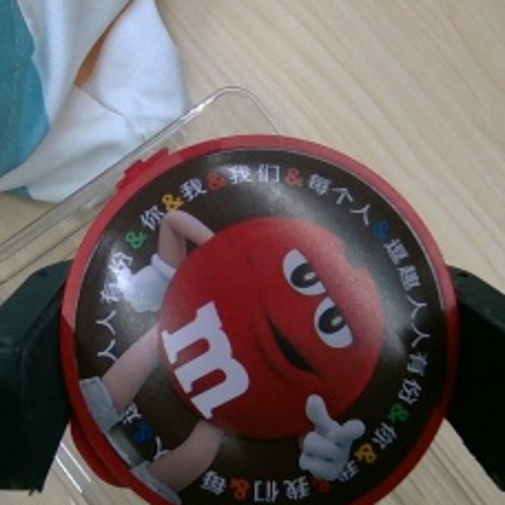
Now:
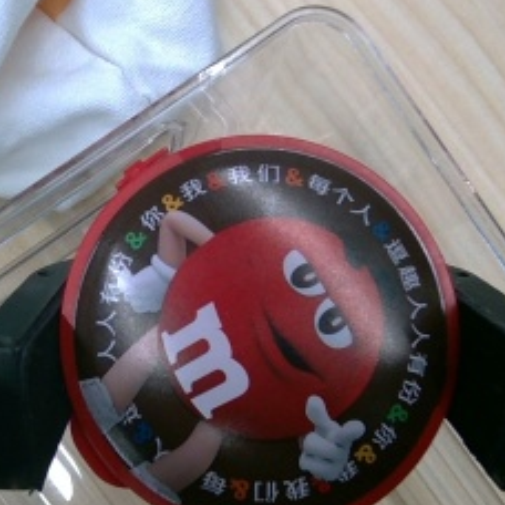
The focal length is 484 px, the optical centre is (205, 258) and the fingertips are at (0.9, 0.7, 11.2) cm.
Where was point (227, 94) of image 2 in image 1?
[194, 130]
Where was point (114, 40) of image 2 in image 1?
[119, 100]
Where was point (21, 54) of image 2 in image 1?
[62, 110]
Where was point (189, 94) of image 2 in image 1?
[170, 131]
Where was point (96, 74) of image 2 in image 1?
[109, 121]
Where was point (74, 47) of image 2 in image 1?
[94, 105]
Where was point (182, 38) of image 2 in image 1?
[163, 97]
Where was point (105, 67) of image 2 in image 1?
[114, 117]
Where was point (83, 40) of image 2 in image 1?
[100, 100]
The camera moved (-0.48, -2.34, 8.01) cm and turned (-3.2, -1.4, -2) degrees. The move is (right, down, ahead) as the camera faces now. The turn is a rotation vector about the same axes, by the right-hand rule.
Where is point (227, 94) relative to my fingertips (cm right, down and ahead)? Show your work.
Same point in image 1: (194, 130)
Lens distortion: small
With the camera's turn undone = (194, 130) rotated by (3.2, 1.4, 2) degrees = (211, 101)
Disparity in x = 211 - 227 = -16 px
Pixels from centre = 211 - 205 = 6 px
Depth = (focal length * move right - pixels from centre * move ahead) / disparity = (484 * (-0.48) - 6 * 8.01) / (-16) = (-232.32 - 48.06) / (-16) = -280.38 / (-16) = 17.5 cm
Right of the camera = (x - centre x) * depth / focal length = (227 - 205) * 17.5 / 484 = 0.8 cm
Down from the camera = (y - centre y) * depth / focal length = (94 - 258) * 17.5 / 484 = -5.9 cm
From the fingertips = (right, down, depth) - fingertips = (0.8, -5.9, 17.5) - (0.9, 0.7, 11.2) = (-0.1, -6.6, 6.3) cm
If I closed now, would that point be between the fingertips? no
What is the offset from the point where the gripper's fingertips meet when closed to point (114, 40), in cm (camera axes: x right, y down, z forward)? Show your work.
Same point in image 1: (119, 100)
Lens distortion: small
With the camera's turn undone = (119, 100) rotated by (3.2, 1.4, 2) degrees = (136, 67)
Disparity in y = 67 - 40 = 27 px
Pixels from centre = 67 - 258 = -191 px
Depth = (focal length * move down - pixels from centre * move ahead) / disparity = (484 * (-2.34) - (-191) * 8.01) / 27 = (-1132.56 - (-1529.91)) / 27 = 397.35 / 27 = 14.7 cm
Right of the camera = (x - centre x) * depth / focal length = (114 - 205) * 14.7 / 484 = -2.8 cm
Down from the camera = (y - centre y) * depth / focal length = (40 - 258) * 14.7 / 484 = -6.6 cm
From the fingertips = (right, down, depth) - fingertips = (-2.8, -6.6, 14.7) - (0.9, 0.7, 11.2) = (-3.7, -7.3, 3.5) cm
If I closed now, would that point be between the fingertips? no
